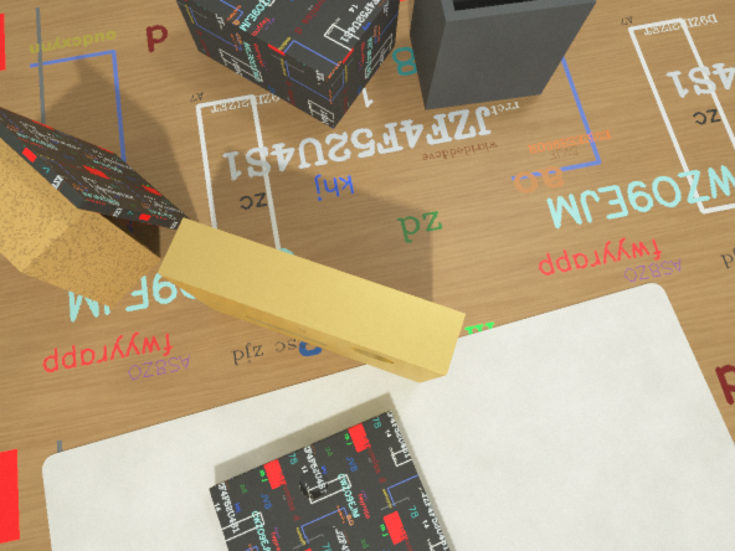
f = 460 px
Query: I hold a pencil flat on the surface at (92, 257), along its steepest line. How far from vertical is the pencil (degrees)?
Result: 0
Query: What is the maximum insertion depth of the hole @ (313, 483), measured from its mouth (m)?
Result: 0.004
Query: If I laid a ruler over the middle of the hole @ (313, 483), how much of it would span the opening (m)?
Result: 0.019
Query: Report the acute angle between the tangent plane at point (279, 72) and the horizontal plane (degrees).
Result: 90
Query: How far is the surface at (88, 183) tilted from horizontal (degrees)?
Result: 72
